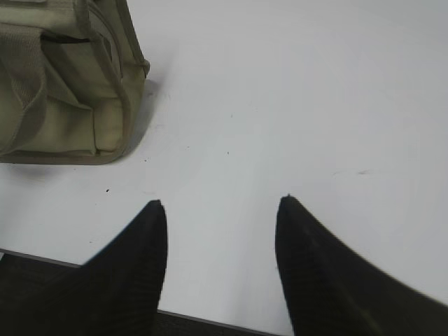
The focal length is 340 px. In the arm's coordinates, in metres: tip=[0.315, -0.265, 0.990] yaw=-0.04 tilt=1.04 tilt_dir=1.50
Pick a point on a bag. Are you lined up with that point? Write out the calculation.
Bag: at (63, 91)
Where the gripper would land, going straight down: (205, 329)
Gap right in the image ≈ -0.145 m
Gap up in the image ≈ 0.203 m
Image right, in the arm's axes = (cos(yaw), sin(yaw)) = (cos(-0.04), sin(-0.04)) = (0.999, -0.040)
Image up, in the arm's axes = (-sin(yaw), cos(yaw)) = (0.040, 0.999)
Move = gap right × image right + gap up × image up = -0.145 × (0.999, -0.040) + 0.203 × (0.040, 0.999) = (-0.137, 0.209) m
Target = tip + move = (0.315, -0.265) + (-0.137, 0.209) = (0.178, -0.056) m
Distance to move = √((-0.137)² + 0.209²) = 0.250 m
Lined up (within 0.02 m)? 0.250 ≥ 0.02, so no
